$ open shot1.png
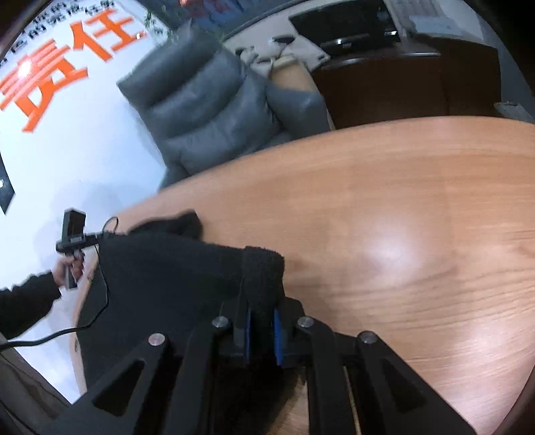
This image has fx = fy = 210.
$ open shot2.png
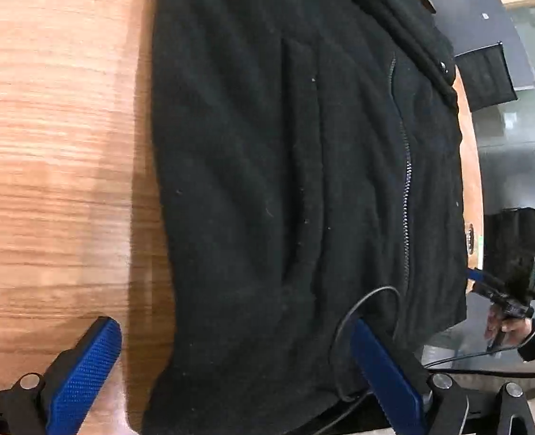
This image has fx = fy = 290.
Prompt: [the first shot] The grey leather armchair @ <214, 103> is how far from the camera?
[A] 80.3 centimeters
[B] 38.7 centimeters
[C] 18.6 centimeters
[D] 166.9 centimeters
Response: A

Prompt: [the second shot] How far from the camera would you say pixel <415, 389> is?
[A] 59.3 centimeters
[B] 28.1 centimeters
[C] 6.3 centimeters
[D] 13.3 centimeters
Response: C

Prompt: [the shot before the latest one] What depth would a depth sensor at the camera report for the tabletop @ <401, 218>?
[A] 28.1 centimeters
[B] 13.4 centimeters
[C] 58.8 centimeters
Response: B

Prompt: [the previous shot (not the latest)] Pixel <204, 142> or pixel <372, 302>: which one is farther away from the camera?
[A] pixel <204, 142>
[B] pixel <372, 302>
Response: A

